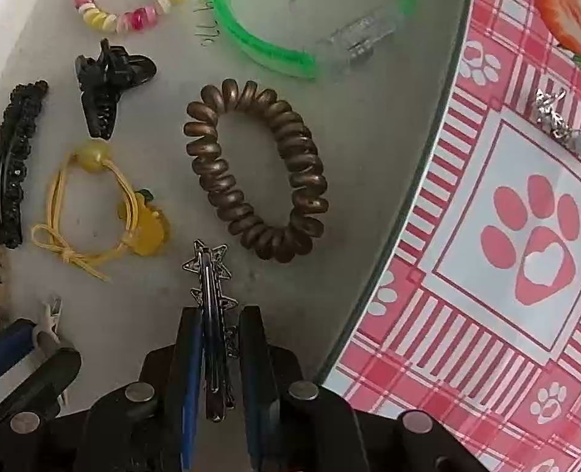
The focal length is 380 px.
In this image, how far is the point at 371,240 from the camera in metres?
0.116

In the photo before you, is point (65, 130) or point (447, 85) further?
point (65, 130)

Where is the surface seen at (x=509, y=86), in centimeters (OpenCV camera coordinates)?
(8.7, -5.5, 11.8)

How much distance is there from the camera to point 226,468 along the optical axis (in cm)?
12.8

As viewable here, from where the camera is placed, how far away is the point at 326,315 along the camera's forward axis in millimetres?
119

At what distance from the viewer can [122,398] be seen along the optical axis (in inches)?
2.74

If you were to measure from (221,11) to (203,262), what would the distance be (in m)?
0.088

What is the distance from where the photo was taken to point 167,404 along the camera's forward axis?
0.074m

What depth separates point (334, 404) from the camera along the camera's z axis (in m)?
0.078

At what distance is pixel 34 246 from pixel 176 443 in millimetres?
123

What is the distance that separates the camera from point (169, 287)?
0.130 meters

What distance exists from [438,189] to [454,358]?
0.061 m

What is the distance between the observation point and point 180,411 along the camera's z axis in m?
0.072

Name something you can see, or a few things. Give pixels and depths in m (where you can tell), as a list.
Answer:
- strawberry tablecloth [531, 236]: 0.119 m
- white-lined tray [379, 125]: 0.116 m
- yellow cord tie [105, 211]
- silver star hair clip [208, 273]: 0.125 m
- brown coil tie [257, 170]

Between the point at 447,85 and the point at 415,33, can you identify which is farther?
the point at 415,33

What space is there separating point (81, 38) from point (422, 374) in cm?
20.0

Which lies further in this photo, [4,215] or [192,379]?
[4,215]

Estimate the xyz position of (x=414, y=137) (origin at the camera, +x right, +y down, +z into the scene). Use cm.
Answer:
(4.1, -3.1, 11.3)
